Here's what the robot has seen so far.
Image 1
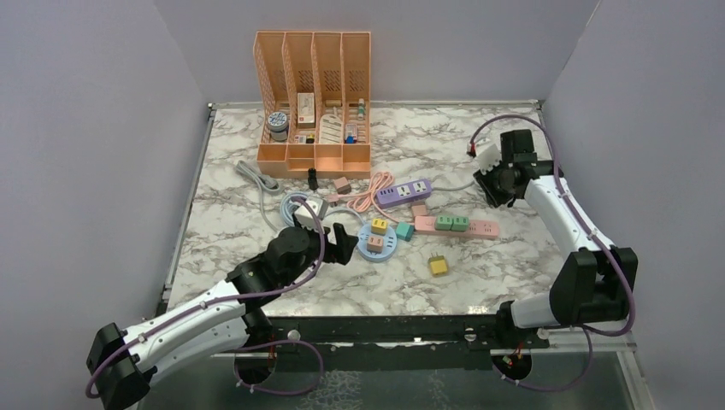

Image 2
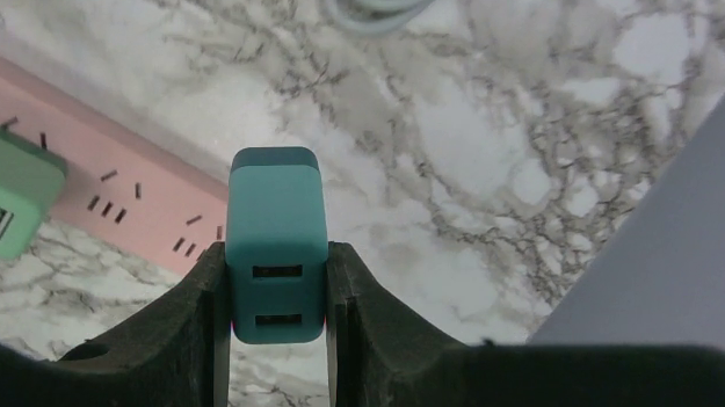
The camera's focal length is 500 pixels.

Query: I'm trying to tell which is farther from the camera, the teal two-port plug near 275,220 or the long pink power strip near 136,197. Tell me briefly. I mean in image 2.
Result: The more distant is the long pink power strip.
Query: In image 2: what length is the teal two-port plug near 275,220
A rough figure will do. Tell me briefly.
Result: It comes to about 0.06 meters.
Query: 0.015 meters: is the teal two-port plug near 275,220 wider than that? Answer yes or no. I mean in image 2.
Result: yes
